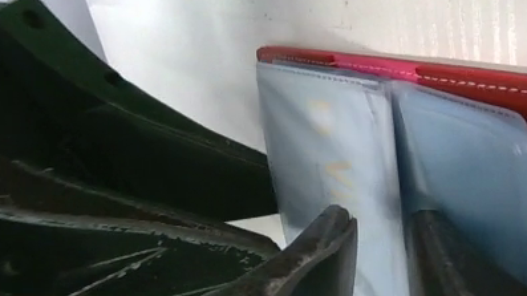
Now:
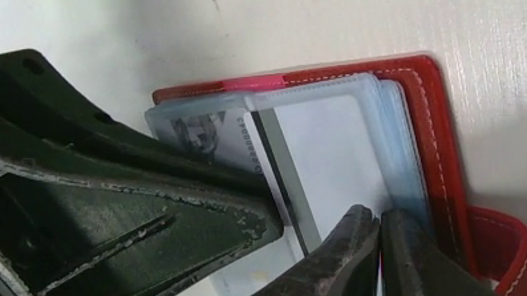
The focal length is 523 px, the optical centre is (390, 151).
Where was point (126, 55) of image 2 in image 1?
[231, 5]
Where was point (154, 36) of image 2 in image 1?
out of view
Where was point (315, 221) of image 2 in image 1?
hidden
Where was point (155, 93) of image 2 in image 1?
[260, 50]
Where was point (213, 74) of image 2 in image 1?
[323, 44]
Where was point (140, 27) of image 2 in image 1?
out of view
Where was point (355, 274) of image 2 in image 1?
on the gripper
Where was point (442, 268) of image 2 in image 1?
on the gripper
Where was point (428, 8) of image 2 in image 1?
out of view
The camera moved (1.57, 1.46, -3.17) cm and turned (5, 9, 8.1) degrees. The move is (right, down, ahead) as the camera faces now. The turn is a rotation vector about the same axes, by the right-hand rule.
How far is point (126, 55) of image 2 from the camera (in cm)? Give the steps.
Same point in image 1: (231, 5)
Lens distortion: small
With the camera's turn undone = (231, 5) rotated by (-5, -9, -8.1) degrees = (123, 76)
Parallax in y = 76 - 55 = 21 px
Pixels from centre = 76 - 151 = -75 px
Depth = (focal length * move down - pixels from centre * move ahead) / parallax = (523 * 1.46 - (-75) * (-3.17)) / 21 = (763.58 - 237.75) / 21 = 525.83 / 21 = 25.0 cm
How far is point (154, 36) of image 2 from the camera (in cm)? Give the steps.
Same point in image 1: out of view, so can't triangulate
Estimated depth: about 22.2 cm
